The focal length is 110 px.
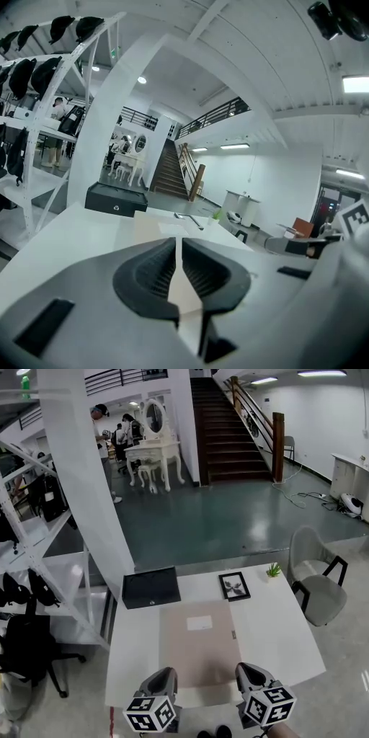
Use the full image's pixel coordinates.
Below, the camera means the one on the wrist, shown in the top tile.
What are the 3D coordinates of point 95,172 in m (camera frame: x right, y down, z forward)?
(-0.834, -0.113, 0.829)

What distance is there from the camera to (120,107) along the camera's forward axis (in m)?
0.843

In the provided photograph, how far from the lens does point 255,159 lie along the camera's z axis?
3.213 meters

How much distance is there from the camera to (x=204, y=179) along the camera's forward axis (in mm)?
4893

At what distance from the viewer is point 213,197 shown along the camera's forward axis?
13.915 ft

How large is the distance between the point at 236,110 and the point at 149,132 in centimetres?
453.8

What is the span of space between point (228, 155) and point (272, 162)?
1749 mm

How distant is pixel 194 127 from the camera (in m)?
5.217

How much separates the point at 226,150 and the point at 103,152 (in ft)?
14.242

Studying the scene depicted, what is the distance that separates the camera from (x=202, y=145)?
5092 millimetres

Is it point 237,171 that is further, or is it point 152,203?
point 237,171

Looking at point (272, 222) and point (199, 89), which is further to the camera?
point (199, 89)

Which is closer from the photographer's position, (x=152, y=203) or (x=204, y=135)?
(x=152, y=203)

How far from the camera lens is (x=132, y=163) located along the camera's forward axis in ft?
8.765

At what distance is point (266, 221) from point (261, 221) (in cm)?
14.3

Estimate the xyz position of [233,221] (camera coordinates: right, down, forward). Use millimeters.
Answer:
(1321, 986, 2700)

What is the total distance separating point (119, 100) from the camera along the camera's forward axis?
0.744 meters
